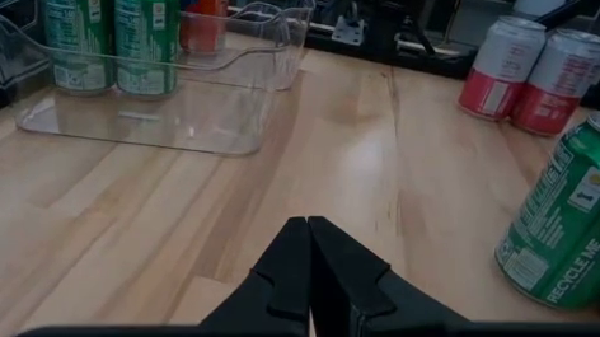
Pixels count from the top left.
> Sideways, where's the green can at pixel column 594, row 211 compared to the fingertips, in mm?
180 mm to the right.
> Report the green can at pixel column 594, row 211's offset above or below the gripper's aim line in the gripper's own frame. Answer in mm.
49 mm down.
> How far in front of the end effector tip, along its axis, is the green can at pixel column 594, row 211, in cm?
11.6 cm.
